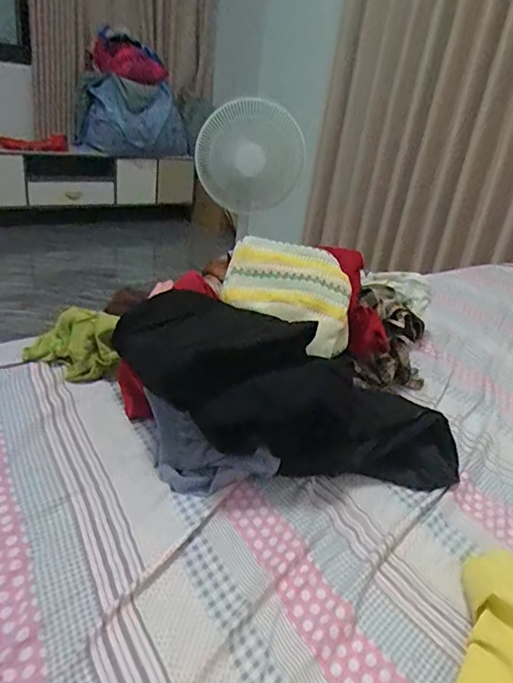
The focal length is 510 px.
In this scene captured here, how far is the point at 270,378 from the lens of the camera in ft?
1.953

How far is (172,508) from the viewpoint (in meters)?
0.560

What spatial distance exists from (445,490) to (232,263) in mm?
439

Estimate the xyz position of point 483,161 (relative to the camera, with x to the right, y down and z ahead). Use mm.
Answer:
(814, -645, 1818)

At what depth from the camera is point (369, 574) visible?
0.518 metres

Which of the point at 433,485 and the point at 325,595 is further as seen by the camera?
the point at 433,485

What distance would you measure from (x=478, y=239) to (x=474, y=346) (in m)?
1.063

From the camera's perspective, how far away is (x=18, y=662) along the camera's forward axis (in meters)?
0.410

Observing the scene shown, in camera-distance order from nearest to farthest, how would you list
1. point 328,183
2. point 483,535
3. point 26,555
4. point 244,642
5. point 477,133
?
point 244,642 → point 26,555 → point 483,535 → point 477,133 → point 328,183

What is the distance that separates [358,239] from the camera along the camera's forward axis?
2.446 m

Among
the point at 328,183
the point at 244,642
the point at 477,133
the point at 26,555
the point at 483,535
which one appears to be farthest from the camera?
the point at 328,183

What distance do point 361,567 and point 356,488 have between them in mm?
123

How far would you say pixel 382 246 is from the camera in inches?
90.73

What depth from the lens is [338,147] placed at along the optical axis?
7.637 feet

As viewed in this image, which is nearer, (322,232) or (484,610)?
(484,610)

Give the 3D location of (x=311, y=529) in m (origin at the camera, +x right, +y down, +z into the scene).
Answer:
(0.061, 0.208, 0.560)

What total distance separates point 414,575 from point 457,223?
1.699 m

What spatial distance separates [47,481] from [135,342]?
0.215 metres

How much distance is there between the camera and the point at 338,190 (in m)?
2.432

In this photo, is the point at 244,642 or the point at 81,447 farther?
the point at 81,447

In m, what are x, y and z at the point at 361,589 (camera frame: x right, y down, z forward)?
(0.103, 0.245, 0.502)

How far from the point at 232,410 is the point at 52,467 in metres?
0.222

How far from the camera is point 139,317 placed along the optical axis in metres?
0.695
